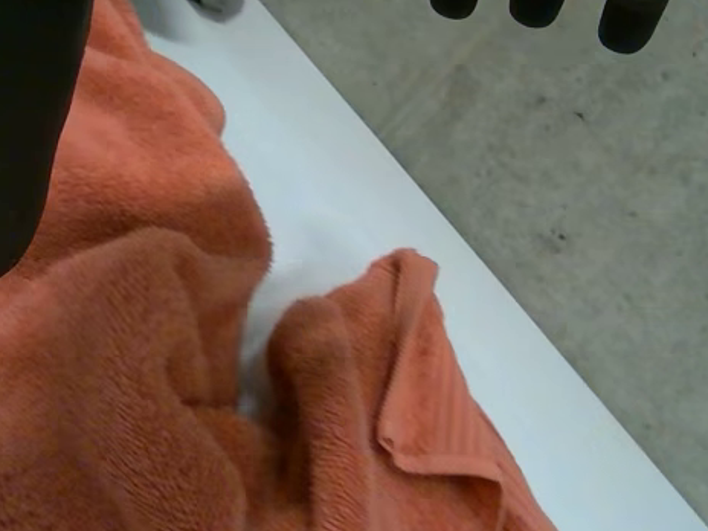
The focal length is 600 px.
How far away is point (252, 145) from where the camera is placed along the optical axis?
514mm

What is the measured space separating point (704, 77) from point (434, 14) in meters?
0.267

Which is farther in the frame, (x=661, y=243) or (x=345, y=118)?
(x=345, y=118)

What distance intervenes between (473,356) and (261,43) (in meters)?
0.397

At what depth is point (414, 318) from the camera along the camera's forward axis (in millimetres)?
306

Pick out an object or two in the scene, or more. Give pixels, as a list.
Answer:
- towel [93,449]

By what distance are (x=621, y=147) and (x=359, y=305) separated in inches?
14.55

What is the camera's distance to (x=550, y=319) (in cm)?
61.1

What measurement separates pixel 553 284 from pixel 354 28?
356 mm

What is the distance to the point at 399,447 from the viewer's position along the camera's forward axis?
273 millimetres

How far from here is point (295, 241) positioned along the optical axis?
0.475m

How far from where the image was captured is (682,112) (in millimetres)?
524

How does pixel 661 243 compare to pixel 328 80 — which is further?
pixel 328 80

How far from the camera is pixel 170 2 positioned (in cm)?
58.0

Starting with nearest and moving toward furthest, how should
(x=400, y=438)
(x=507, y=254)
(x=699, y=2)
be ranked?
(x=400, y=438) < (x=699, y=2) < (x=507, y=254)

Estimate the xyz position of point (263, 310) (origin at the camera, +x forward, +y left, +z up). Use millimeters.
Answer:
(411, 62, -30)

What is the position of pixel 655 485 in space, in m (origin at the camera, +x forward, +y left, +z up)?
(0.562, -0.275, -0.201)

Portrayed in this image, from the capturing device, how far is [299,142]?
1.842ft
